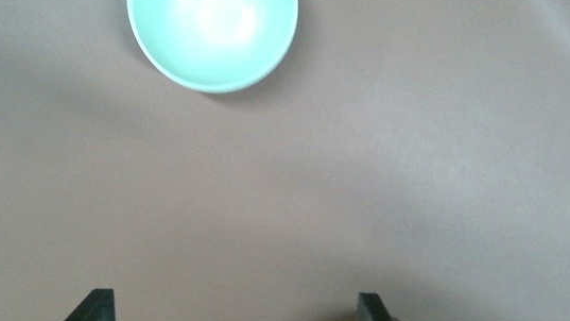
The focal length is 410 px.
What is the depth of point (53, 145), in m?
0.395
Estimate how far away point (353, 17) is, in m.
0.388
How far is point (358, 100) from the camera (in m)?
0.403
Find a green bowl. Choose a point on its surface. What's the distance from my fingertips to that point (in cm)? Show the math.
Where the fingertips would meet: at (236, 314), depth ≈ 16.4 cm
Green bowl: at (212, 5), depth ≈ 36.8 cm
Ahead = object depth - fingertip depth = 36.8 - 16.4 = 20.4 cm
Right of the fingertips ≈ -3.4 cm
Down from the fingertips ≈ -19.9 cm
Straight-line distance = √(ahead² + right² + down²) = √(20.4² + (-3.4)² + (-19.9)²) = 28.7 cm
